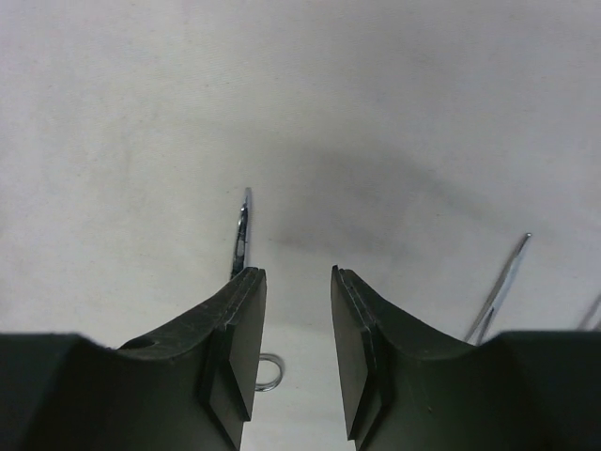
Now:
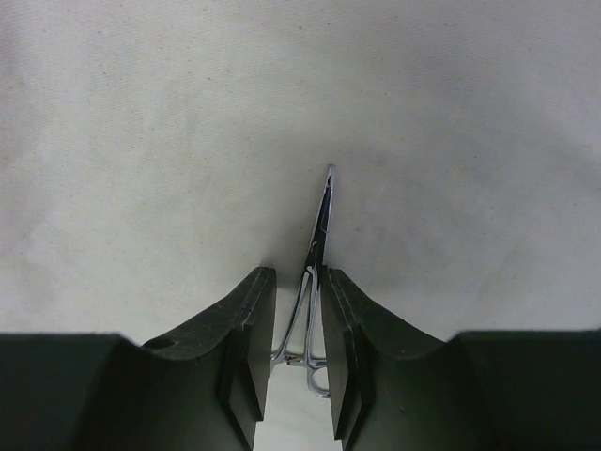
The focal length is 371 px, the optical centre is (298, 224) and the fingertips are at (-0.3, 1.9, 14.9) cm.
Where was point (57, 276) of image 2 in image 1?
[12, 286]
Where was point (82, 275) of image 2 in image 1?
[35, 285]
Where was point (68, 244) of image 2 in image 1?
[22, 258]
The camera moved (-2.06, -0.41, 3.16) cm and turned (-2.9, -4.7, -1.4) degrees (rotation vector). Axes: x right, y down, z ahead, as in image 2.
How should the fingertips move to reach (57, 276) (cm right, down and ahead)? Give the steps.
Match in image 1: (12, 286)
Lens distortion: small
Corrected for the turn = (12, 286) rotated by (2.9, 4.7, 1.4) degrees = (58, 258)
Shift in y = 258 - 276 = -18 px
Pixels from centre = 258 - 224 = 34 px
Depth = (focal length × move down - pixels from centre × move ahead) / shift = (371 × (-0.41) - 34 × 3.16) / (-18) = (-152.11 - 107.44) / (-18) = -259.55 / (-18) = 14.4 cm
Right of the camera ≈ -9.5 cm
Down from the camera ≈ 2.1 cm
Offset = (right, down, depth) - fingertips = (-9.5, 2.1, 14.4) - (-0.3, 1.9, 14.9) = (-9.2, 0.2, -0.5) cm
Between the fingers? no
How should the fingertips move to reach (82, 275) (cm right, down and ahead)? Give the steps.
Match in image 1: (35, 285)
Lens distortion: small
Corrected for the turn = (35, 285) rotated by (2.9, 4.7, 1.4) degrees = (79, 258)
Shift in y = 258 - 275 = -17 px
Pixels from centre = 258 - 224 = 34 px
Depth = (focal length × move down - pixels from centre × move ahead) / shift = (371 × (-0.41) - 34 × 3.16) / (-17) = (-152.11 - 107.44) / (-17) = -259.55 / (-17) = 15.3 cm
Right of the camera ≈ -9.1 cm
Down from the camera ≈ 2.1 cm
Offset = (right, down, depth) - fingertips = (-9.1, 2.1, 15.3) - (-0.3, 1.9, 14.9) = (-8.8, 0.2, 0.4) cm
Between the fingers? no
